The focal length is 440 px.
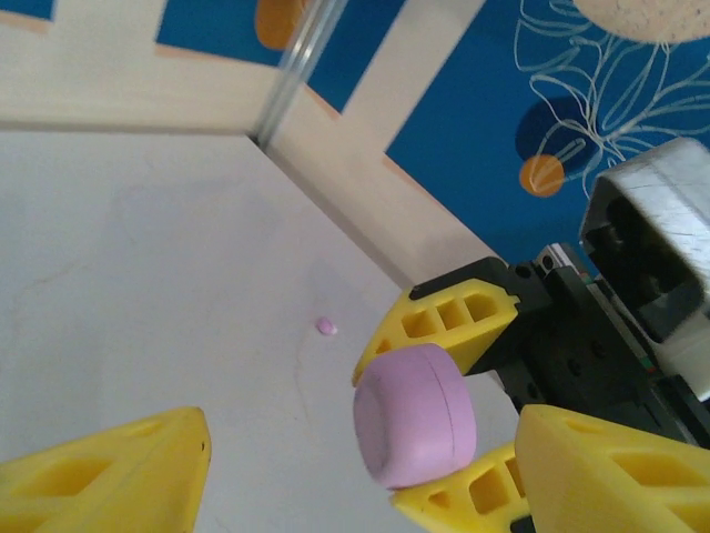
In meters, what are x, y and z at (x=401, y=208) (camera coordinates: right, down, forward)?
(0.079, -0.099, 0.773)

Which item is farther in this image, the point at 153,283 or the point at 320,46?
the point at 320,46

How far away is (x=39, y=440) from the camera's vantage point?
12.08 inches

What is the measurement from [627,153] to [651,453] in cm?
62.9

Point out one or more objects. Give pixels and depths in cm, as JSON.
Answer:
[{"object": "tiny pink earbud", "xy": [325, 327], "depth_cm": 54.4}, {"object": "pink charging case", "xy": [413, 416], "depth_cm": 12.1}]

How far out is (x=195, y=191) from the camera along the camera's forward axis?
614 millimetres

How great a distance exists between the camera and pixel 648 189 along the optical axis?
0.355ft

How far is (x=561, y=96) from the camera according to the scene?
60.6 centimetres

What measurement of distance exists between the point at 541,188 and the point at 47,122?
68.3cm

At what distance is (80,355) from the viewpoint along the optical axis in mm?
364

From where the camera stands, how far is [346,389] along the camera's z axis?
1.626ft

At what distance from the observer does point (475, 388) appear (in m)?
0.630

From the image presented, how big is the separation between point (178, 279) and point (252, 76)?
1.468ft

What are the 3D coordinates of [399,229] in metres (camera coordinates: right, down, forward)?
(0.078, -0.062, 0.782)

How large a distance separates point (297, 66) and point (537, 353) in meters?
0.753

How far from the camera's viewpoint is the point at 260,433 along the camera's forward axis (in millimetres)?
400

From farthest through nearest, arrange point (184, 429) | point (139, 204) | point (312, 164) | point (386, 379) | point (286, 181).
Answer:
point (312, 164)
point (286, 181)
point (139, 204)
point (386, 379)
point (184, 429)

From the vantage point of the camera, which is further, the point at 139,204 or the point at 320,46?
the point at 320,46
